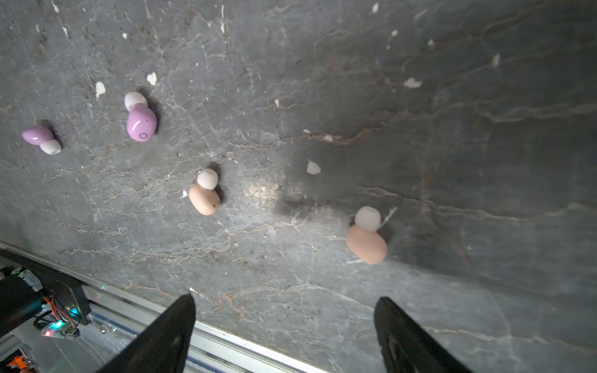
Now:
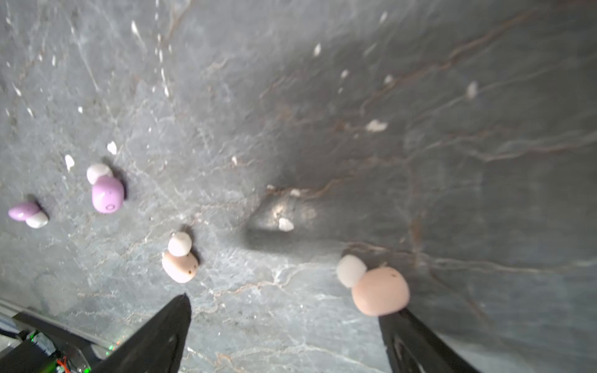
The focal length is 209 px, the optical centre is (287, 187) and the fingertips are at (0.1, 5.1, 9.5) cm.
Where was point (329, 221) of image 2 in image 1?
[353, 167]
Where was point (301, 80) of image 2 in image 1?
[354, 33]
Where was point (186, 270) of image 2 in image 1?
[210, 203]
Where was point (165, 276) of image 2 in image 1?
[182, 213]
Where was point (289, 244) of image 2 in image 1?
[313, 187]
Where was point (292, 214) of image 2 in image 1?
[321, 158]
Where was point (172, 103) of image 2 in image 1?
[225, 40]
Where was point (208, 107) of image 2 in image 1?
[262, 48]
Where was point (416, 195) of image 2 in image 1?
[433, 148]
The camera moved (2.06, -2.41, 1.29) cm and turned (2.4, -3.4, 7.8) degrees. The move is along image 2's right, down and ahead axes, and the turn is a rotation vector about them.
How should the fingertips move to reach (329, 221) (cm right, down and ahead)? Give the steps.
In image 1: (353, 167)
Lens distortion: small
Corrected for the turn = (353, 167) rotated by (-2.4, 3.4, -7.8) degrees = (364, 166)
Shift in y = 166 - 221 = -55 px
Pixels from centre = 166 - 187 = -21 px
Depth = (focal length × move down - pixels from centre × move ahead) / shift = (209 × (-2.41) - (-21) × 1.29) / (-55) = (-503.69 - (-27.09)) / (-55) = -476.6 / (-55) = 8.7 cm
Right of the camera = (x - centre x) × depth / focal length = (329 - 287) × 8.7 / 209 = 1.7 cm
Down from the camera = (y - centre y) × depth / focal length = (221 - 187) × 8.7 / 209 = 1.4 cm
From the fingertips = (right, down, depth) - fingertips = (1.7, 1.4, 8.7) - (0.1, 5.1, 9.5) = (1.6, -3.7, -0.8) cm
Is that point where the fingertips would close? no
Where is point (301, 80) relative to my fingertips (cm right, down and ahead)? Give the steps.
In image 1: (354, 33)
Lens distortion: small, but non-square pixels can throw off triangulation
Depth ≈ 7.6 cm
Right of the camera ≈ 0.5 cm
Down from the camera ≈ -3.6 cm
From the fingertips = (right, down, depth) - fingertips = (0.5, -3.6, 7.6) - (0.1, 5.1, 9.5) = (0.4, -8.7, -1.9) cm
Is that point where the fingertips would close? no
